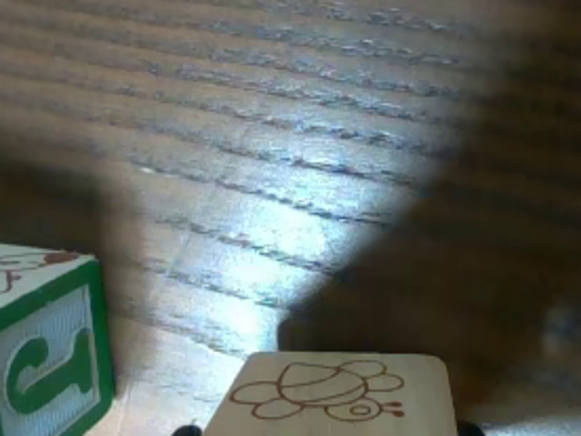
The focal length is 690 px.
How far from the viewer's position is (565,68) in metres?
0.08

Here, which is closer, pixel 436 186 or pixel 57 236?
pixel 436 186

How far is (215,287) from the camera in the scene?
0.359ft

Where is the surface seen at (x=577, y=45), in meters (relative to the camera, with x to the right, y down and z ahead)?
(0.035, -0.021, 0.082)

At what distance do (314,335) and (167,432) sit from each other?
0.120 feet

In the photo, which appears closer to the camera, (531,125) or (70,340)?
(531,125)

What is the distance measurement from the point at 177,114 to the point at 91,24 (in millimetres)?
19

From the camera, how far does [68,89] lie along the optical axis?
0.11 m

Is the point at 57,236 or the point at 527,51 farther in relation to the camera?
the point at 57,236

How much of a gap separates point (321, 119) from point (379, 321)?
0.102 feet

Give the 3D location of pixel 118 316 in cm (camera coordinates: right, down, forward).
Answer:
(-2.9, 1.7, 11.8)

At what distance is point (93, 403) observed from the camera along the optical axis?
11.8 cm

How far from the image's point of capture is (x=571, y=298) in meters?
0.09

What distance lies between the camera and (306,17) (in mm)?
92

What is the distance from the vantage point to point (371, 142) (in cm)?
9.4

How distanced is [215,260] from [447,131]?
0.04m

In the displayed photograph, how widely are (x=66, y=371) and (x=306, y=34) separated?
65mm

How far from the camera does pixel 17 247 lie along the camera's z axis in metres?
0.12

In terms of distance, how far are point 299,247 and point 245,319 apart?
0.02 metres

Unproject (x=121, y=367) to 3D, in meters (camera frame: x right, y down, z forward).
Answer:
(-0.030, 0.027, 0.121)

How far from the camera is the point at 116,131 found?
0.352ft
